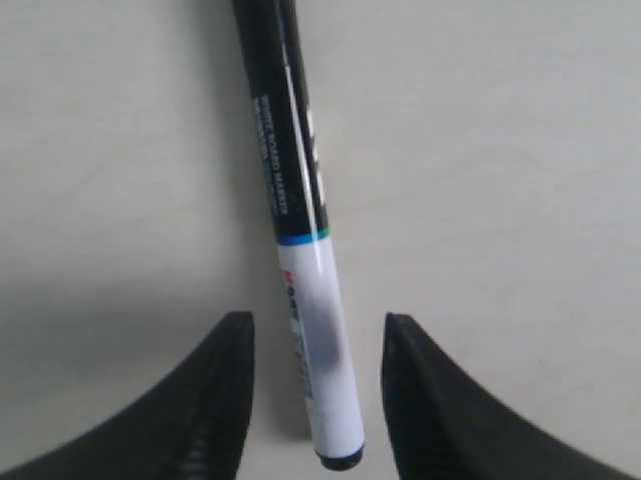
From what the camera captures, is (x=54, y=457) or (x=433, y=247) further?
(x=433, y=247)

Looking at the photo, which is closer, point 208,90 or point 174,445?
point 174,445

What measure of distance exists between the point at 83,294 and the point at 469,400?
115mm

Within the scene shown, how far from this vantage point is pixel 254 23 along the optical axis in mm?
120

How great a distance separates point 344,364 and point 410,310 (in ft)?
0.084

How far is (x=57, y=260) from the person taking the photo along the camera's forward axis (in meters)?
0.144

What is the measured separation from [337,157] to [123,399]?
9.9 cm

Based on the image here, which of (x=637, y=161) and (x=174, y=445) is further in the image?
(x=637, y=161)

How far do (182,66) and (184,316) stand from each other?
72mm

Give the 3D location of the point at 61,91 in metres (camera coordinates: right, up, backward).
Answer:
(-0.069, 0.034, -0.134)

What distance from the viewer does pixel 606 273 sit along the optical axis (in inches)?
5.73

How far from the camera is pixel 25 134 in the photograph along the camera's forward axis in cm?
13.7

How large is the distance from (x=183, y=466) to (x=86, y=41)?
114 millimetres

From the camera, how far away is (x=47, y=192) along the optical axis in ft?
0.459

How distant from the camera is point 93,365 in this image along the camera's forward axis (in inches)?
5.94

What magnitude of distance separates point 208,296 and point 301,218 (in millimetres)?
41

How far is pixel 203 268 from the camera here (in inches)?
5.70

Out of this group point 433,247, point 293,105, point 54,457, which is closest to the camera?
point 54,457

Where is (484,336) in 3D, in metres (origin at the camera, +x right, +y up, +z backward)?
(0.050, -0.036, -0.149)

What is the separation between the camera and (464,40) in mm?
132

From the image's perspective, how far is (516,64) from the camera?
0.134 m

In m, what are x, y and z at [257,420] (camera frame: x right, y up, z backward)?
(-0.019, -0.063, -0.155)

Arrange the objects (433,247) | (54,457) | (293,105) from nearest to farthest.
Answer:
(54,457) < (293,105) < (433,247)
